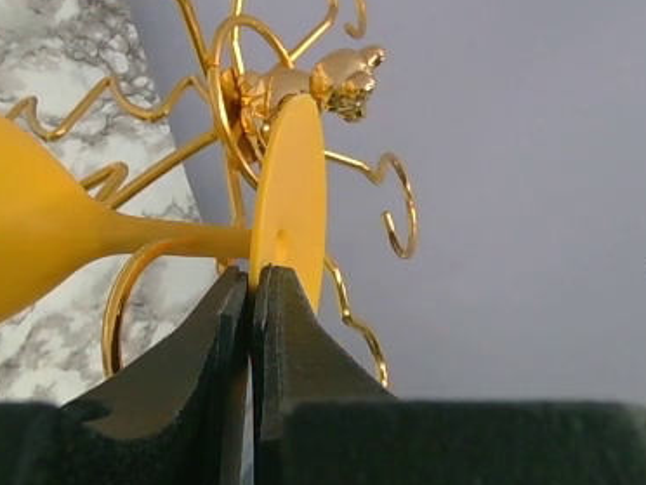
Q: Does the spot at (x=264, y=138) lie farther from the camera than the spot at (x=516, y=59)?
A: No.
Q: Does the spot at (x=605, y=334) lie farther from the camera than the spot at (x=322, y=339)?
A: Yes.
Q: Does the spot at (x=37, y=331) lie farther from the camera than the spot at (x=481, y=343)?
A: No.
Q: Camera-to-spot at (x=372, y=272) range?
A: About 721 millimetres.
